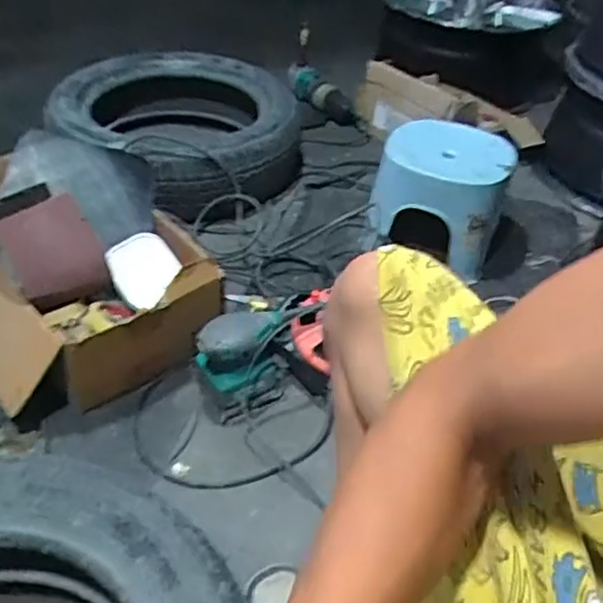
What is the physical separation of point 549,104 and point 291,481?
130.5cm

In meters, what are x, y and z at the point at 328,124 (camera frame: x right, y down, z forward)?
(0.067, -0.447, 1.594)

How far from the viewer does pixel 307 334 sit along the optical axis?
91.3 centimetres

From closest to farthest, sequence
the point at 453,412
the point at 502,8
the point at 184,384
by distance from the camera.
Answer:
the point at 453,412 < the point at 184,384 < the point at 502,8

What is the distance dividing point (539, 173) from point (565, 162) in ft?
0.19

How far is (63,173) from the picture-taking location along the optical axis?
3.513ft

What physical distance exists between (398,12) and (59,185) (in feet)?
3.60

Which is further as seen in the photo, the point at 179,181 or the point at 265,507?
the point at 179,181

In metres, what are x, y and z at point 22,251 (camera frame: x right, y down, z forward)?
(-0.396, -0.070, 0.898)

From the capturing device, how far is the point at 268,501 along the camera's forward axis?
797mm

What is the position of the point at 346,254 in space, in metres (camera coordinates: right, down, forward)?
(0.085, -0.088, 1.183)

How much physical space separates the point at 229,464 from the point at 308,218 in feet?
1.97

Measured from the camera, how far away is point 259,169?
1.22 meters

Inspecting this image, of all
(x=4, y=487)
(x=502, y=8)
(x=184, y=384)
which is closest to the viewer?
(x=4, y=487)

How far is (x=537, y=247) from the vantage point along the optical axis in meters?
1.27

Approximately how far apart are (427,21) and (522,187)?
56.2 centimetres

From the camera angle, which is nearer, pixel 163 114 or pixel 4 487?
pixel 4 487

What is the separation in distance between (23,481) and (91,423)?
0.740ft

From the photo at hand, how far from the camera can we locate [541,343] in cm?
28.6

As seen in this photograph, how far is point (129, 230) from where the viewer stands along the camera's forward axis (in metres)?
1.02

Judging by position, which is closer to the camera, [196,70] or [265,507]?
[265,507]

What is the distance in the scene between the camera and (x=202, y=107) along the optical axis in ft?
4.96

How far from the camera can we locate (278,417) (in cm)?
91.1
